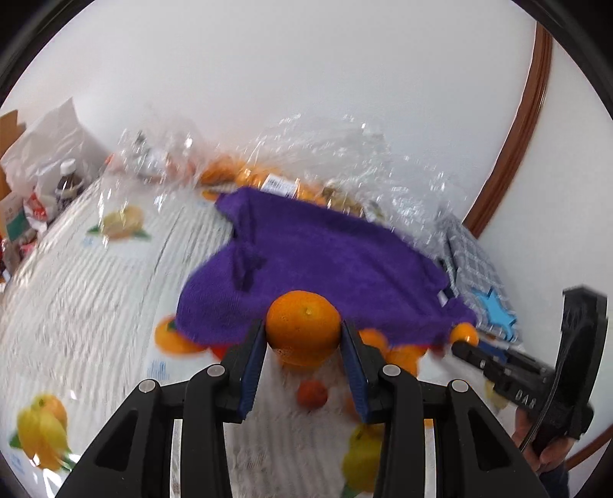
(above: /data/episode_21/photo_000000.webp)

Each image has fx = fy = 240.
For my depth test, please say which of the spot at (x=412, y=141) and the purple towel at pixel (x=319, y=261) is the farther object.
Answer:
The spot at (x=412, y=141)
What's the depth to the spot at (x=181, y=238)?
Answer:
About 9.5 in
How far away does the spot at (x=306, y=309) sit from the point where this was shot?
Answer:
About 4.6 in
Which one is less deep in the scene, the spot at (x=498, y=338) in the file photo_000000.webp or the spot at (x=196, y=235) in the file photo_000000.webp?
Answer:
The spot at (x=196, y=235) in the file photo_000000.webp
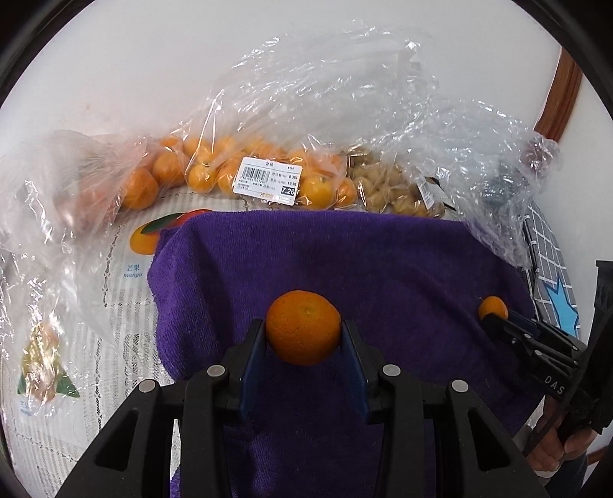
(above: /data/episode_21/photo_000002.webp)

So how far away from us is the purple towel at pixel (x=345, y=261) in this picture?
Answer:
About 7.2 in
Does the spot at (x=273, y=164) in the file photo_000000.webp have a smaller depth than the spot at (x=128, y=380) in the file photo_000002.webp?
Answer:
No
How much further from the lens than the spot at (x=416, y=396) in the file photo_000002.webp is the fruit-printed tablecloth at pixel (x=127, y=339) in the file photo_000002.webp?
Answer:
About 2.3 in
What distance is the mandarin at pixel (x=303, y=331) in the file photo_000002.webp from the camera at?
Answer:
About 4.3 in
